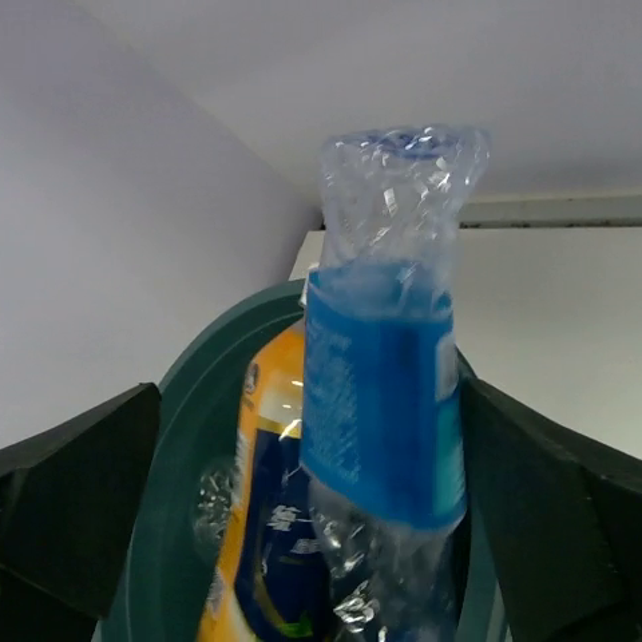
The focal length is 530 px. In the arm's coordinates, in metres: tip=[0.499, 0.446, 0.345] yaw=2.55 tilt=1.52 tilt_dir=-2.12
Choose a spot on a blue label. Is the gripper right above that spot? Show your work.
Blue label: at (385, 403)
Going straight down, the gripper lands at: (318, 398)
Gap right in the image ≈ 0.021 m
Gap up in the image ≈ -0.009 m
Image right, in the arm's axes = (cos(yaw), sin(yaw)) = (cos(2.55), sin(2.55)) = (-0.830, 0.558)
Image up, in the arm's axes = (-sin(yaw), cos(yaw)) = (-0.558, -0.830)
Move = gap right × image right + gap up × image up = 0.021 × (-0.830, 0.558) + (-0.009) × (-0.558, -0.830) = (-0.012, 0.019) m
Target = tip + move = (0.499, 0.446) + (-0.012, 0.019) = (0.487, 0.465) m
Distance to move = √((-0.012)² + 0.019²) = 0.022 m
Lined up (within 0.02 m)? 0.022 ≥ 0.02, so no
